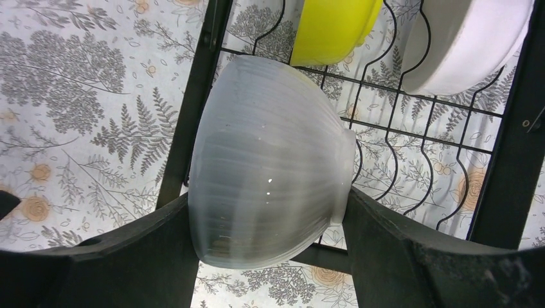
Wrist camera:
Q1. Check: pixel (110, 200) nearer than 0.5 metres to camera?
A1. yes

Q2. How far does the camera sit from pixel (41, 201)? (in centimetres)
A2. about 29.2 centimetres

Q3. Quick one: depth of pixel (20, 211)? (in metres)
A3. about 0.293 metres

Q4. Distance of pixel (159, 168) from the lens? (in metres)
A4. about 0.289 metres

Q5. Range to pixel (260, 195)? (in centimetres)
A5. about 10.6 centimetres

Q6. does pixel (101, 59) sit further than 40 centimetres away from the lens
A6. no

